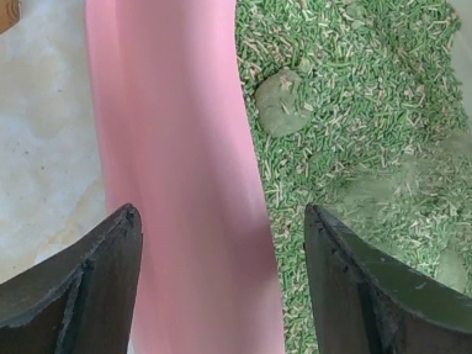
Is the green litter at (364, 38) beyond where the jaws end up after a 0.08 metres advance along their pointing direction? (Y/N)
Y.
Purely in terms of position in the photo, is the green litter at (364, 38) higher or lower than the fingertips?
In the photo, the green litter at (364, 38) appears higher than the fingertips.
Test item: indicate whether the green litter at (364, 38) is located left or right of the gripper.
It's right for the green litter at (364, 38).
